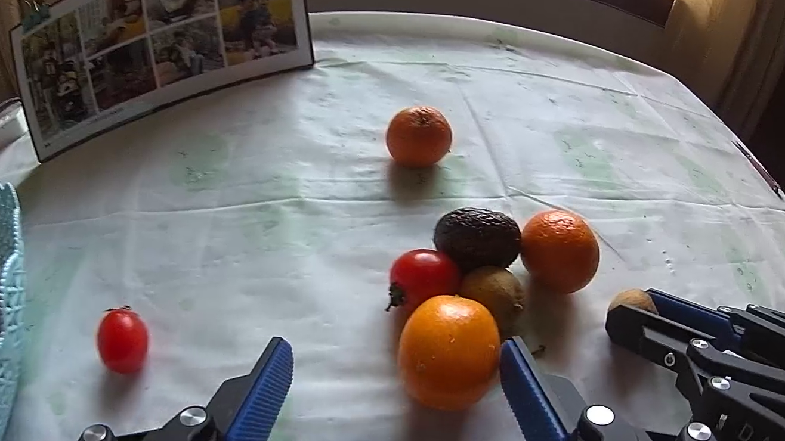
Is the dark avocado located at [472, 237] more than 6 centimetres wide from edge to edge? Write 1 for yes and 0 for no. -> 0
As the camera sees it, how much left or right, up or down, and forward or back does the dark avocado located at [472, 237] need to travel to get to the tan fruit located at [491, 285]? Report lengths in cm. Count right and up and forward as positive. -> [0.6, -1.9, -0.7]
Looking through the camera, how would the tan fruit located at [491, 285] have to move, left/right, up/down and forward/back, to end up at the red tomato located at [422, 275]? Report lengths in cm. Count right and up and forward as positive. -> [-2.7, 0.4, 0.3]
